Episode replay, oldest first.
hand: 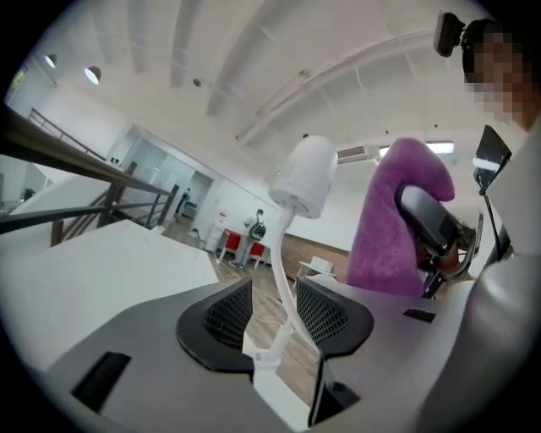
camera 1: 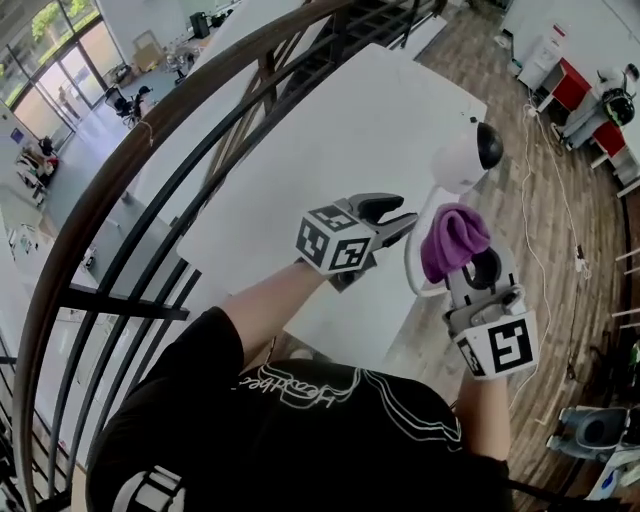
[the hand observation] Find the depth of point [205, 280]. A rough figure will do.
0.5 metres
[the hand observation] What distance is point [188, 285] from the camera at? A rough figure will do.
0.4 metres
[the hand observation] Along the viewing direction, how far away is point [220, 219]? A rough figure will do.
3.7 metres
